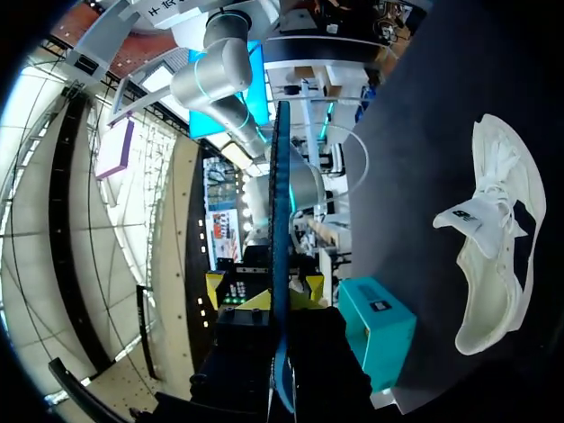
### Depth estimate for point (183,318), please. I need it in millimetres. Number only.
4881

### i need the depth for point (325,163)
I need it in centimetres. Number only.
331.3

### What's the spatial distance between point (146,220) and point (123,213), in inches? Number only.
31.1

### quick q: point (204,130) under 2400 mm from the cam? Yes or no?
Yes.

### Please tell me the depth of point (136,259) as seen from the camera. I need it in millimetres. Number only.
4138

